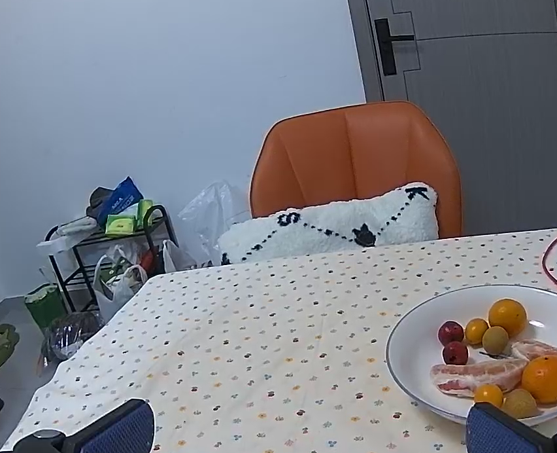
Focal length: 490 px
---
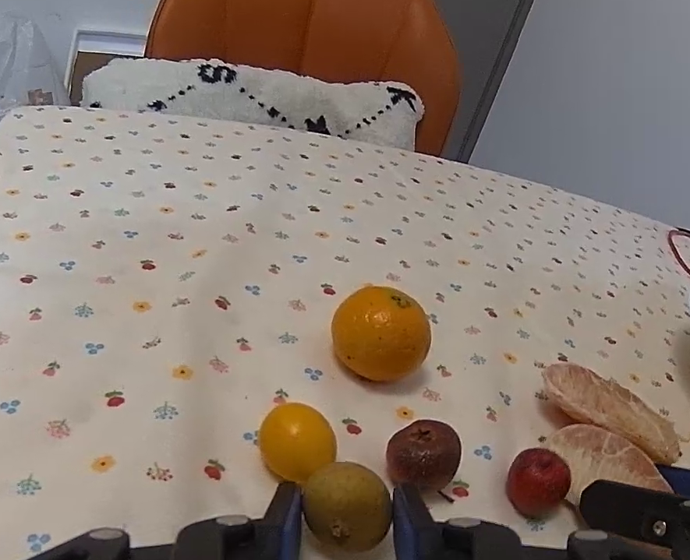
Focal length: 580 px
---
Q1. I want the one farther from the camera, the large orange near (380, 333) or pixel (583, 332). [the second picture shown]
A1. pixel (583, 332)

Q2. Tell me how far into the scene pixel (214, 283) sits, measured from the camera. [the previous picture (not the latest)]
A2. 74 centimetres

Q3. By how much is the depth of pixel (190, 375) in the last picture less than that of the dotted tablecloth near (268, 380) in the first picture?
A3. 28 centimetres

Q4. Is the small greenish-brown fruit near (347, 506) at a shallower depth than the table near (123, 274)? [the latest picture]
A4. yes

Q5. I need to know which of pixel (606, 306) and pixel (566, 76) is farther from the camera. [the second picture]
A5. pixel (566, 76)

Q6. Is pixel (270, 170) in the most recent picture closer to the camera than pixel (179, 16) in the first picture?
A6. yes

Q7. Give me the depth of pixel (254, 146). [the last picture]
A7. 41 centimetres

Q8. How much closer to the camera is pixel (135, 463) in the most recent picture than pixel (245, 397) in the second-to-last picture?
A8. 30 centimetres

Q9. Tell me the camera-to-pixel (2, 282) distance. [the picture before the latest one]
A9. 275 centimetres

